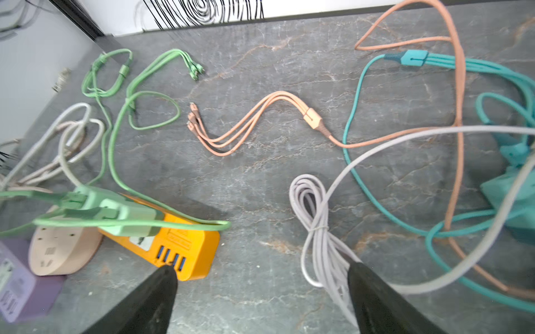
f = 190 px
Robot self-check: advance 110 millimetres in gripper direction; still short of the orange power strip at (189, 245)? (Y/N) Answer: N
Should the TCP slide left or right to align with the orange power strip at (189, 245)? Answer: Relative to my fingers, the orange power strip at (189, 245) is on my left.
Quick check: fingertips to the round beige socket at (63, 251), along the approach axis, how far? Answer: Counting only the direction the gripper points, the round beige socket at (63, 251) is ahead of the jaw tips by 110 millimetres.
Tell me the sideways distance I'd have to cover to line up with the round beige socket at (63, 251). Answer: The side offset from the fingertips to the round beige socket at (63, 251) works out to 255 millimetres left.
